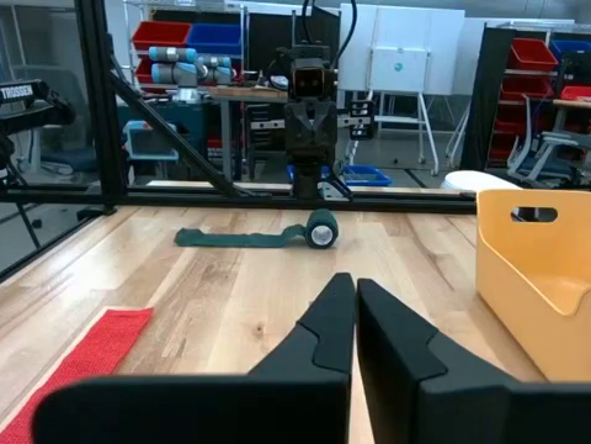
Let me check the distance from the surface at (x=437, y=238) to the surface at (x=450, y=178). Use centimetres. About 154.6 cm.
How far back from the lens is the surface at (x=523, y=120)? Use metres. It's 3.936 m away.
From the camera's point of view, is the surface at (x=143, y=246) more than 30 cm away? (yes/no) Yes.
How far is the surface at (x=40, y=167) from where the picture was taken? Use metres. 2.745 m.
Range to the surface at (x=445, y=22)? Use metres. 4.363 m, roughly.
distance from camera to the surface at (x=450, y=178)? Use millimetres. I'd estimate 2033 mm.
